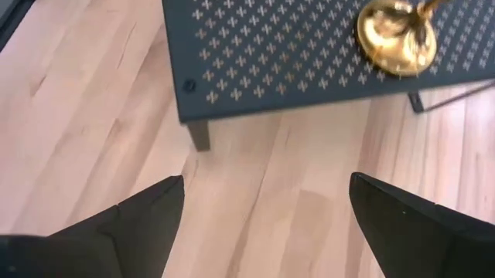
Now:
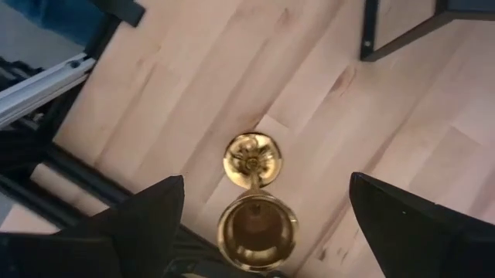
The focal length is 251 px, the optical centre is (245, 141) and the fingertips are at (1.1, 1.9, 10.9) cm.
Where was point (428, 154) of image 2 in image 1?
[289, 223]
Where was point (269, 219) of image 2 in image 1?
out of view
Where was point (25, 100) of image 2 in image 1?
out of view
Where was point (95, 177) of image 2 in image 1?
out of view
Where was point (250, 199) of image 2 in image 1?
out of view
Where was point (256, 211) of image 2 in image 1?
out of view
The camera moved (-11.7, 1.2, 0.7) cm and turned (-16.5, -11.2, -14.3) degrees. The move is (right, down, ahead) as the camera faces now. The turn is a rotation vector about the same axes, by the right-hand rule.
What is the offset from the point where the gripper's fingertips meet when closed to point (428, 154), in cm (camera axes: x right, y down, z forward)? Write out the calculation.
Match in image 1: (289, 223)
Lens distortion: small
Corrected for the turn = (289, 223) rotated by (16.5, 11.2, 14.3) degrees = (325, 165)
Shift in x = 325 - 428 = -103 px
Pixels from centre = 325 - 245 = 80 px
Depth = (focal length · move right - pixels from centre · move ahead) / shift = (251 · (-11.7) - 80 · 0.7) / (-103) = (-2936.7 - 56) / (-103) = -2992.7 / (-103) = 29.1 cm
Right of the camera ≈ 21.5 cm
Down from the camera ≈ 1.6 cm
Offset = (right, down, depth) - fingertips = (21.5, 1.6, 29.1) - (1.1, 1.9, 10.9) = (20.4, -0.3, 18.2) cm
Would closing now pinch that exact spot? no
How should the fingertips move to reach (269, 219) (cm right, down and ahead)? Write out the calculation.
Match in image 1: out of view, so can't triangulate
Depth by eye ≈ 10.9 cm
Right of the camera = (x - centre x) · depth / focal length = (269 - 245) · 10.9 / 251 = 1.0 cm
Down from the camera = (y - centre y) · depth / focal length = (219 - 141) · 10.9 / 251 = 3.4 cm
Offset = (right, down, depth) - fingertips = (1.0, 3.4, 10.9) - (1.1, 1.9, 10.9) = (-0.1, 1.5, 0.0) cm
Would closing now pinch that exact spot? maybe
